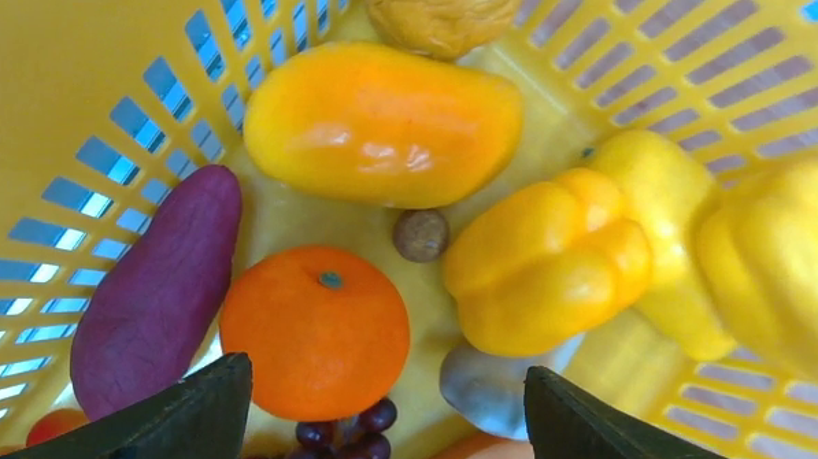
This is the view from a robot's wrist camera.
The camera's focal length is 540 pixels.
* **the purple sweet potato located at (x=152, y=308) camera range (cm):** 21
* **the yellow basket located at (x=97, y=85) axial distance ahead of gripper (cm):** 5
* **sideways offset of the yellow pepper located at (x=551, y=261) from fingertips (cm):** 6 to the right
* **end effector to the small brown nut located at (x=421, y=236) axial (cm):** 10
* **distance camera to the yellow pepper located at (x=551, y=261) (cm):** 20
* **TCP lateral offset to the yellow basket located at (x=97, y=85) (cm):** 8 to the left
* **the purple sweet potato located at (x=152, y=308) left or right of hand:** left
